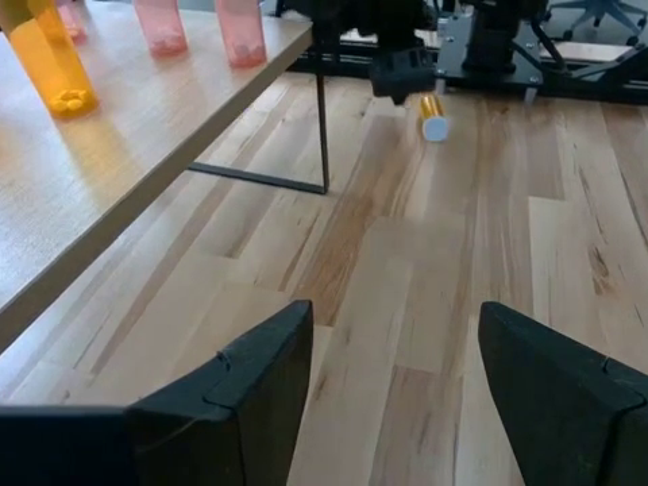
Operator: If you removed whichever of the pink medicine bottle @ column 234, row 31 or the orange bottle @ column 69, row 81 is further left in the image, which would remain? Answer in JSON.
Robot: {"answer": "the pink medicine bottle"}
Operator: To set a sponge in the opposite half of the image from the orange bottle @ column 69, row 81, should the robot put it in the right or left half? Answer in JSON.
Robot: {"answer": "right"}
